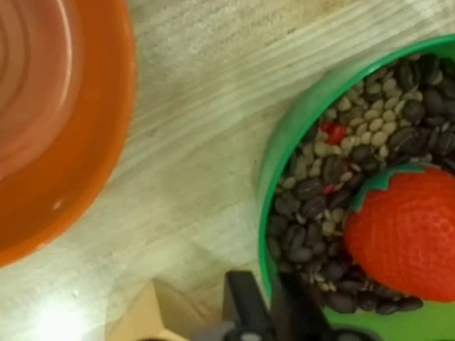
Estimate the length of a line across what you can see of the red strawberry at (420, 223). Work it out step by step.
Physical span ≈ 4.4 cm
Edges: (390, 290), (445, 171)
Span in pixels = √((445 - 390)² + (290 - 171)²) = 131 px
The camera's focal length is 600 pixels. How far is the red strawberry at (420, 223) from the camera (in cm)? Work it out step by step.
Distance = focal length × physical span / span in pixels = 600 × 4.4 / 131 = 20.2 cm
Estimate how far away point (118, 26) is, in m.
0.152
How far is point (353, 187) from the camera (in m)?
0.221
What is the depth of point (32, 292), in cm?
24.3
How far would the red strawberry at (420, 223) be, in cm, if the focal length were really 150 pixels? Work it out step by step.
Distance = focal length × physical span / span in pixels = 150 × 4.4 / 131 = 5.0 cm
